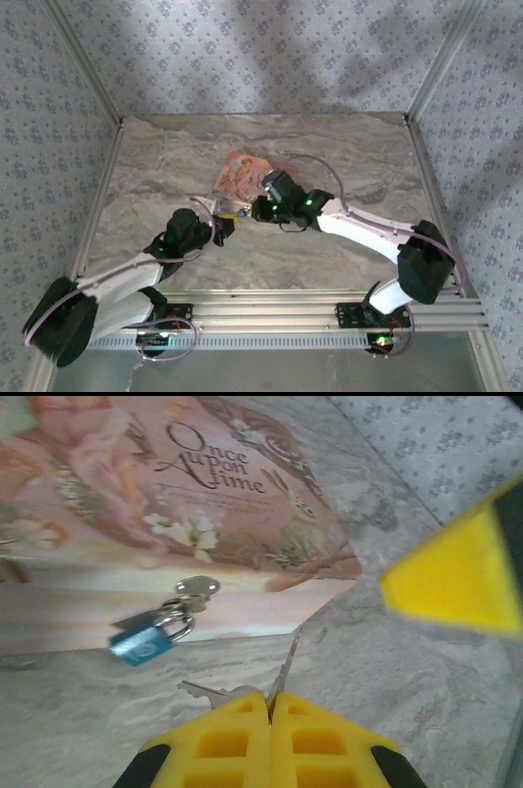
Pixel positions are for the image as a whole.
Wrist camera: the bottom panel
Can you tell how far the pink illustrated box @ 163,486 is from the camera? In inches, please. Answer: About 6.3 inches
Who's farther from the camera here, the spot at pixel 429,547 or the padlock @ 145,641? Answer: The padlock @ 145,641
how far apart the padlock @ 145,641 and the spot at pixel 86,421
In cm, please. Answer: About 11.4 centimeters
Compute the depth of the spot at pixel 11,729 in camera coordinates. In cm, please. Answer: About 15.1 centimeters
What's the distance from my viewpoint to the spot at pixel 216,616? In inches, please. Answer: About 7.6 inches
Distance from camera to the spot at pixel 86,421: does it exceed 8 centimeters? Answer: Yes
